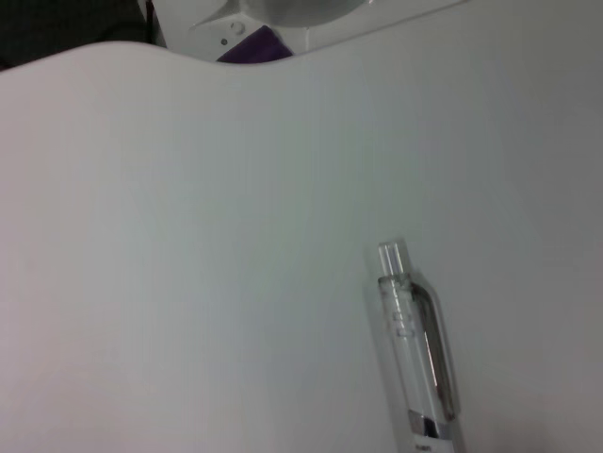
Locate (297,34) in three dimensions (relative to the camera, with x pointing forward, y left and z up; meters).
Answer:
(0.728, 0.013, 0.245)

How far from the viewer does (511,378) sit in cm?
18.9

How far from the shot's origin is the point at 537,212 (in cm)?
19.4

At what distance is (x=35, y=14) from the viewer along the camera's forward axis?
975mm

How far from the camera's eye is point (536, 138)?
0.643 feet

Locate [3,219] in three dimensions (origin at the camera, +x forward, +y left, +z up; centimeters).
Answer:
(19.2, 10.1, 0.3)

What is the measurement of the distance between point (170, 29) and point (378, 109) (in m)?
0.59

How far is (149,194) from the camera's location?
193 millimetres

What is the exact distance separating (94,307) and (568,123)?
171mm

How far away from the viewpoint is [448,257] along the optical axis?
19.2 cm

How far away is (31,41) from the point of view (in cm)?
97.2

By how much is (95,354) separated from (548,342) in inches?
5.88

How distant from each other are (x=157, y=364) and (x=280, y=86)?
0.334 ft

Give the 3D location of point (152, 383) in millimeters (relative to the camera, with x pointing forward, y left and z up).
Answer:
(188, 51, -51)

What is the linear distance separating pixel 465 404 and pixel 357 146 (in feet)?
0.30

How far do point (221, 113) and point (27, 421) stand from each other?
0.12 meters

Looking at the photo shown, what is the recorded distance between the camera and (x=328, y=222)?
19.3 centimetres

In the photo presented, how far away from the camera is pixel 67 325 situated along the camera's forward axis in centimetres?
18.9
